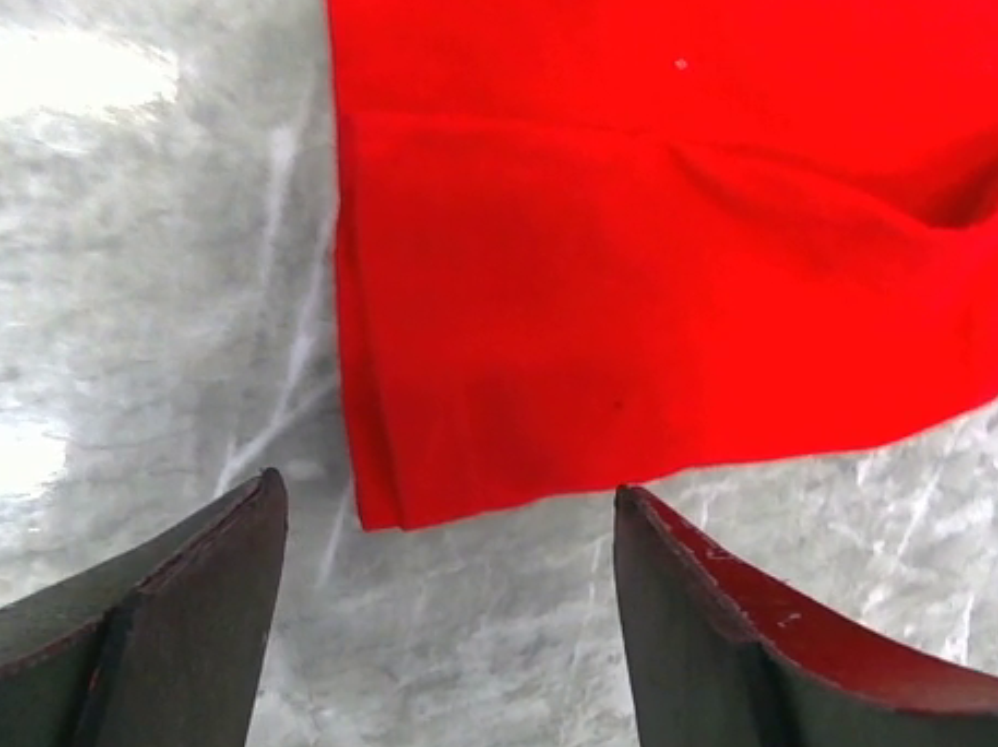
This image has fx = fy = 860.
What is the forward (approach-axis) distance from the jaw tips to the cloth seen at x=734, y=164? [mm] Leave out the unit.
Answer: 102
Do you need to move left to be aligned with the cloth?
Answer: No.
